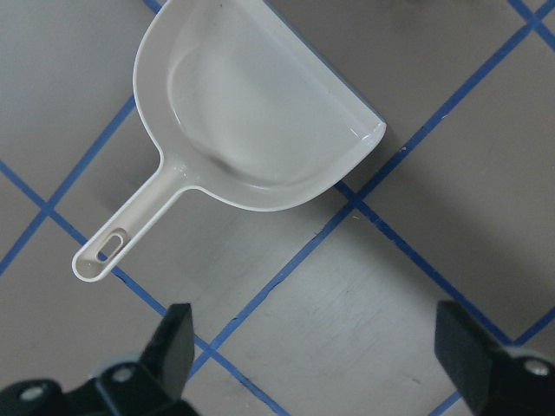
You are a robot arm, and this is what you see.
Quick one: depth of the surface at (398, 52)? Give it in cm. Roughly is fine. 40 cm
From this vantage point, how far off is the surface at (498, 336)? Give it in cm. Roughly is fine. 44 cm
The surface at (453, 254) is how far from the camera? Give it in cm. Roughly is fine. 43 cm
